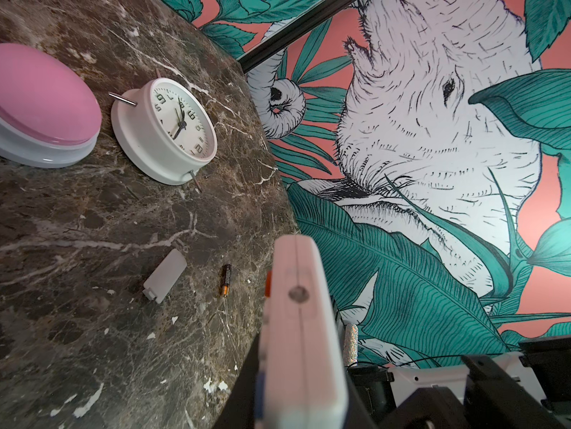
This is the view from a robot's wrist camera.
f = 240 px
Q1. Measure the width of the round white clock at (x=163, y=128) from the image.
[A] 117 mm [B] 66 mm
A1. A

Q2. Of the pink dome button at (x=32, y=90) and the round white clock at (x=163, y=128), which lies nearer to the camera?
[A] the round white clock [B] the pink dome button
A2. B

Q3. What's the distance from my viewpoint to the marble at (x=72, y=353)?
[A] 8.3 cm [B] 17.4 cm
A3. B

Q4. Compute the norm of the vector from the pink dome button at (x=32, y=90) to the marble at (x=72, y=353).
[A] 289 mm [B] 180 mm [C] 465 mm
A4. B

